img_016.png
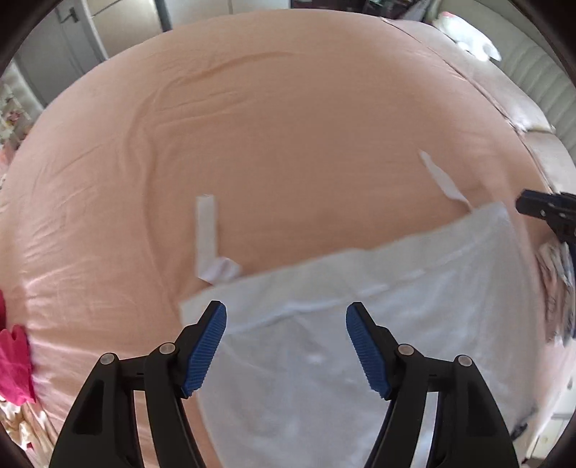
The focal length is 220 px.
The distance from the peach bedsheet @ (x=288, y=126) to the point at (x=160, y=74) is 231 millimeters.
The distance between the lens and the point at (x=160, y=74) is 213 millimeters.
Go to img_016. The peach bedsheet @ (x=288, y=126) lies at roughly 190 millimeters from the camera.
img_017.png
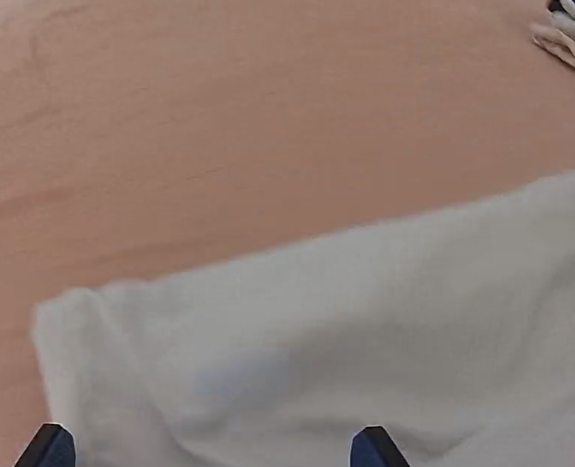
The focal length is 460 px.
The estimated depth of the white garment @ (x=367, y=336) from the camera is 140 millimeters.
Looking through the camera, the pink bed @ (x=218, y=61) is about 300 millimeters away.
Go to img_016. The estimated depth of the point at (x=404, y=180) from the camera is 178 millimeters.
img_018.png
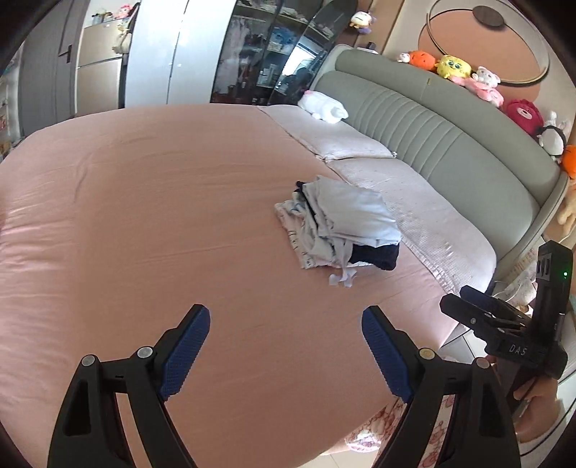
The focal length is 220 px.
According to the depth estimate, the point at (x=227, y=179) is 478 millimeters from the camera.
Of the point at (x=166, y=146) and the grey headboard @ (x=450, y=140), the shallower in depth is the point at (x=166, y=146).
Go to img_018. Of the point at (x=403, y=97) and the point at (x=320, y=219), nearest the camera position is the point at (x=320, y=219).
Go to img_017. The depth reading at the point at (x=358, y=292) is 148 millimeters.
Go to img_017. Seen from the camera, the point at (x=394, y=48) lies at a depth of 317 millimeters.
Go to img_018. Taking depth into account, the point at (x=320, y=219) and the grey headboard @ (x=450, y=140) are 779 millimeters apart.
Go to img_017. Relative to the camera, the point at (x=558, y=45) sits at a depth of 341 millimeters.
